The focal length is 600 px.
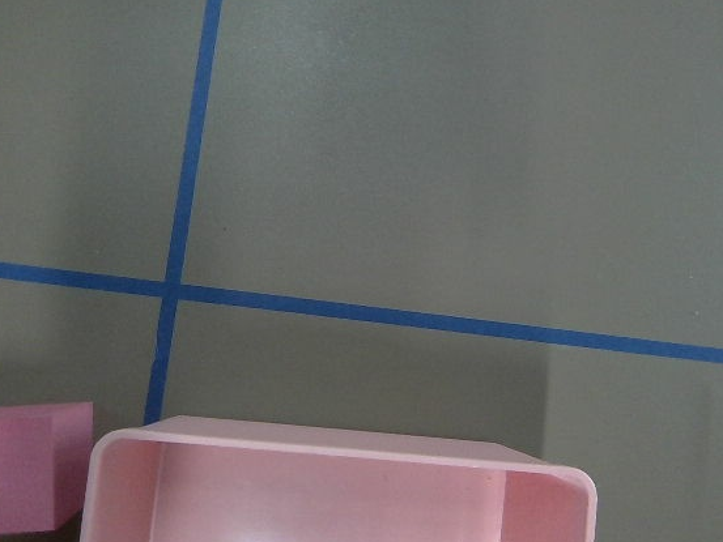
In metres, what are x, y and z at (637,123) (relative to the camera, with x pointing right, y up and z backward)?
(0.196, 0.105, -0.431)

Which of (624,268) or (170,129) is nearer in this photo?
(170,129)

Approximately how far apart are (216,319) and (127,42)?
7.56 inches

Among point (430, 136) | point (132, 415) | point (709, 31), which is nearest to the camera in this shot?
point (132, 415)

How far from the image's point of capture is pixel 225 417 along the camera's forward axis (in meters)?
0.389

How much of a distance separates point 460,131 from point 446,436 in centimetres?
20.9

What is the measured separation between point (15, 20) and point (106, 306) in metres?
0.196

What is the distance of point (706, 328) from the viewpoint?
42.7 centimetres

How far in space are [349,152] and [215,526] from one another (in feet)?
0.850

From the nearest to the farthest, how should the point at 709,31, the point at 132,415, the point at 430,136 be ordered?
the point at 132,415
the point at 430,136
the point at 709,31

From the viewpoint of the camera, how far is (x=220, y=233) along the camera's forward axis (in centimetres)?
39.6

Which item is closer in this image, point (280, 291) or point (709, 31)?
point (280, 291)

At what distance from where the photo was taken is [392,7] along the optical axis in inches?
16.45

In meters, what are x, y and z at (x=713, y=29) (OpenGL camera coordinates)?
(0.257, 0.177, -0.442)

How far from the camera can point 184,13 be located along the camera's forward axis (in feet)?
1.321

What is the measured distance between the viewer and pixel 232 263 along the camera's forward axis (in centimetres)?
39.6

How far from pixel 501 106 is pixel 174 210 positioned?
0.767ft

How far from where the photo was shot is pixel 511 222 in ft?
1.368

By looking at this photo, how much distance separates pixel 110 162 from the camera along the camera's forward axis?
0.391 meters

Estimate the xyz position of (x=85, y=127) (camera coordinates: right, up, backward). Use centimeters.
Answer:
(-17.9, 9.3, -39.1)

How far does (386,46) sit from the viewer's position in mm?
415

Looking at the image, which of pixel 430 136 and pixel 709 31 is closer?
pixel 430 136

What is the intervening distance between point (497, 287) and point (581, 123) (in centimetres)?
13.2
